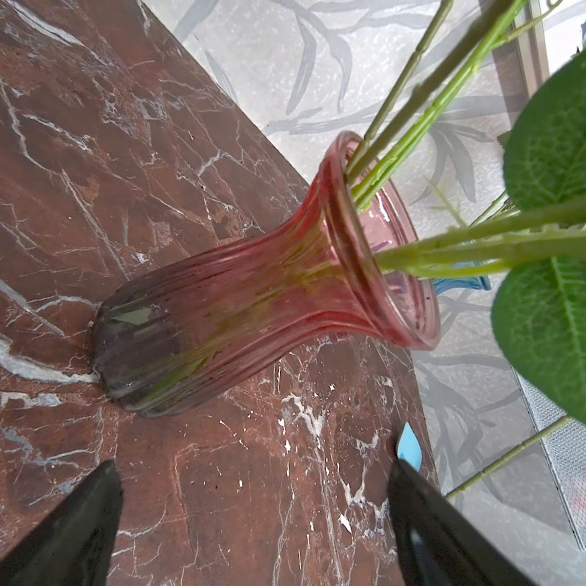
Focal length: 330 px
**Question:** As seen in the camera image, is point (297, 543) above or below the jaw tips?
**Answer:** Below.

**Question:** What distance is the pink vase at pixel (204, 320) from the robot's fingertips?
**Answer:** 0.101 metres.

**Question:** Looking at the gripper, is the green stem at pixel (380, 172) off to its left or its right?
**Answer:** Right.

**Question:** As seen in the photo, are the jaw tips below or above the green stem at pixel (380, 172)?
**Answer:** Below.

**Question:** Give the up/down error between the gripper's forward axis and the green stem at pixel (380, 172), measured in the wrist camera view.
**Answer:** Up 0.064 metres.

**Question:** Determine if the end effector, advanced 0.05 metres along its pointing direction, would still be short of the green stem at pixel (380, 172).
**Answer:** Yep.

